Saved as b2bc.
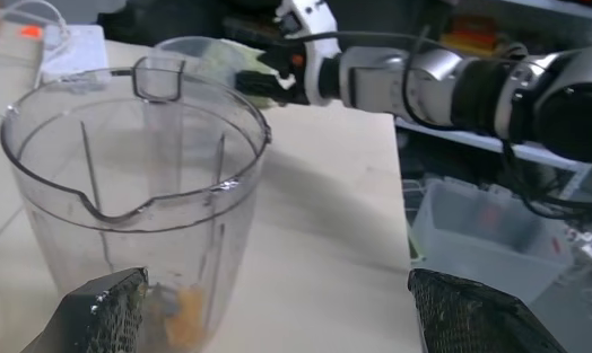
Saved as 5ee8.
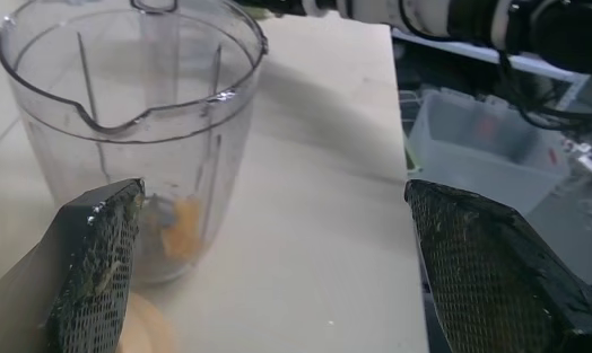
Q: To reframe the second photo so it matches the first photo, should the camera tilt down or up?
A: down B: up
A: B
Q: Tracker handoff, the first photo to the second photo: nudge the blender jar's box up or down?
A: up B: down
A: A
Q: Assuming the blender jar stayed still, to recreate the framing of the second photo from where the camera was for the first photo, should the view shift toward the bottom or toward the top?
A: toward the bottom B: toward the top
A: A
